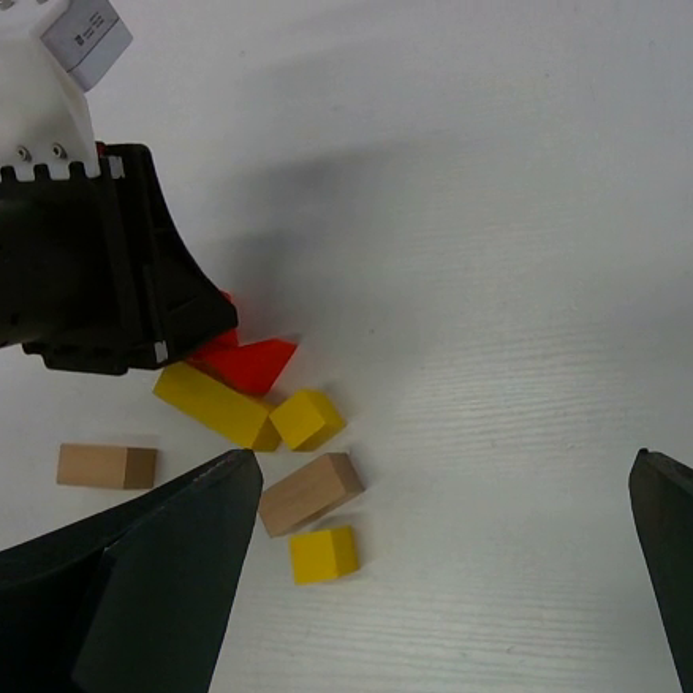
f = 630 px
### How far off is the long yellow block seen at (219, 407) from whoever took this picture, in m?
About 0.342 m

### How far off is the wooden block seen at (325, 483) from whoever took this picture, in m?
About 0.319 m

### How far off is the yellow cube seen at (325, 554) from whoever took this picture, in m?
About 0.313 m

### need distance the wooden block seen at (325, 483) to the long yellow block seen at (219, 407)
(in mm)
About 77 mm

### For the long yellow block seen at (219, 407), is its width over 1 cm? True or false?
True

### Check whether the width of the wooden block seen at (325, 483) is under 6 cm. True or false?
True

